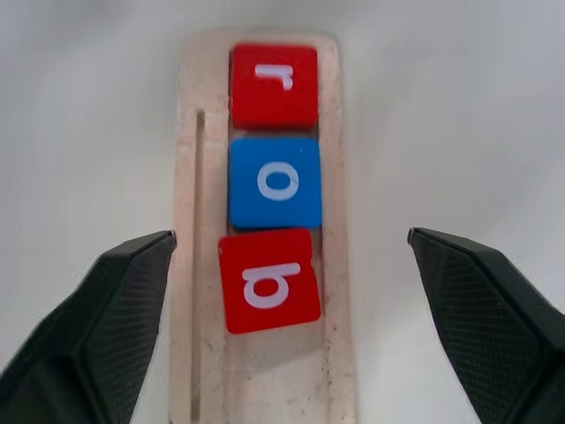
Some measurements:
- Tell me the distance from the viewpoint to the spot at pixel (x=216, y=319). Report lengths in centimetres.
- 11.8 centimetres
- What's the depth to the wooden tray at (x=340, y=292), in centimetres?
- 12.4 centimetres
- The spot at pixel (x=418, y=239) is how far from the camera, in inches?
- 3.9 inches
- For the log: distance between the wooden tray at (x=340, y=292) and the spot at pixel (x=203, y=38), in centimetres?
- 11.0 centimetres
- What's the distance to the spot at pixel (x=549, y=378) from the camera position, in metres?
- 0.057 metres
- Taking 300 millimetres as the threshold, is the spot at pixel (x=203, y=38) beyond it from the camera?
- no
